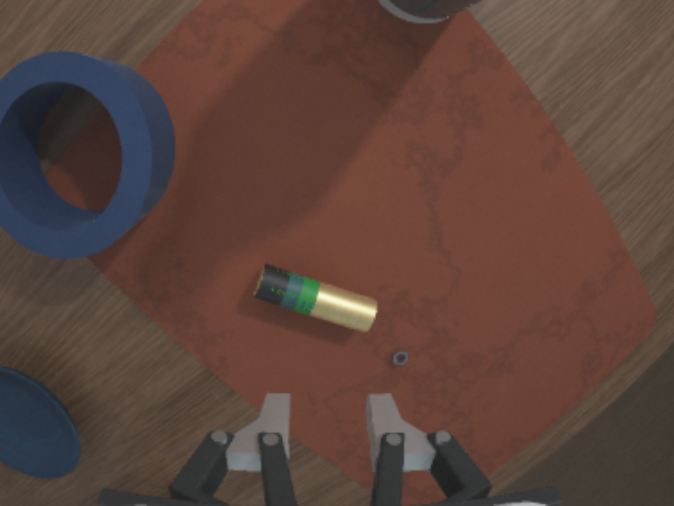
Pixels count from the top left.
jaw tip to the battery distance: 11.3 cm
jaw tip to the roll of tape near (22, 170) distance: 21.1 cm
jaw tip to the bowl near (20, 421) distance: 29.6 cm
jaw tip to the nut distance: 15.2 cm
